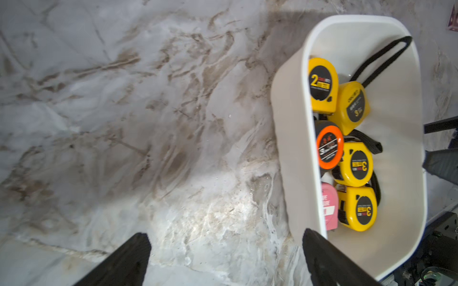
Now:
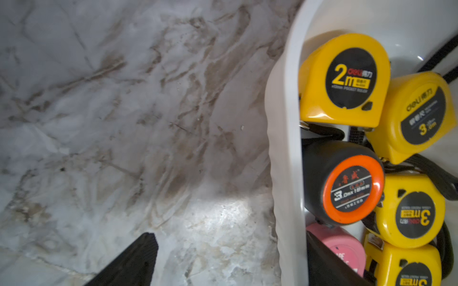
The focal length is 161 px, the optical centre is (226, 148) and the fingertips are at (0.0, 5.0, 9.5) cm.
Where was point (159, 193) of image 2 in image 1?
[164, 167]
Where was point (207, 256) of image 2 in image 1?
[204, 222]
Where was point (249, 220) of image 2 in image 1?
[236, 188]
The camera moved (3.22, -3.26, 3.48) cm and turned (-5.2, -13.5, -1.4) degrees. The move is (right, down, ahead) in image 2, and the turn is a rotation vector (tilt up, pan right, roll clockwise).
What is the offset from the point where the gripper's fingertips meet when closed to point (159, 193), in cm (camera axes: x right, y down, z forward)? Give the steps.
Same point in image 1: (164, 167)
Lens distortion: small
Without the rotation = (164, 167) rotated by (5.2, 13.5, 1.4) degrees = (205, 151)
Parallax in x = 205 - 159 = 46 px
Pixels from centre = 205 - 226 = -21 px
Depth = (focal length · move right - pixels from centre · move ahead) / parallax = (161 · 3.22 - (-21) · 3.48) / 46 = (518.42 - (-73.08)) / 46 = 591.5 / 46 = 12.9 cm
Right of the camera ≈ -5.3 cm
Down from the camera ≈ 3.3 cm
From the fingertips = (right, down, depth) - fingertips = (-5.3, 3.3, 12.9) - (0.0, 5.0, 9.5) = (-5.3, -1.7, 3.4) cm
Is that point where the fingertips would close? no
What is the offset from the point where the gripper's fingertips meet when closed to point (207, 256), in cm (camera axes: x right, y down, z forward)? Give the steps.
Same point in image 1: (204, 222)
Lens distortion: small
Without the rotation = (204, 222) rotated by (5.2, 13.5, 1.4) degrees = (241, 205)
Parallax in y = 205 - 256 = -51 px
Pixels from centre = 205 - 148 = 57 px
Depth = (focal length · move down - pixels from centre · move ahead) / parallax = (161 · (-3.26) - 57 · 3.48) / (-51) = (-524.86 - 198.36) / (-51) = -723.22 / (-51) = 14.2 cm
Right of the camera ≈ -1.6 cm
Down from the camera ≈ 8.9 cm
From the fingertips = (right, down, depth) - fingertips = (-1.6, 8.9, 14.2) - (0.0, 5.0, 9.5) = (-1.6, 3.9, 4.7) cm
Is that point where the fingertips would close? no
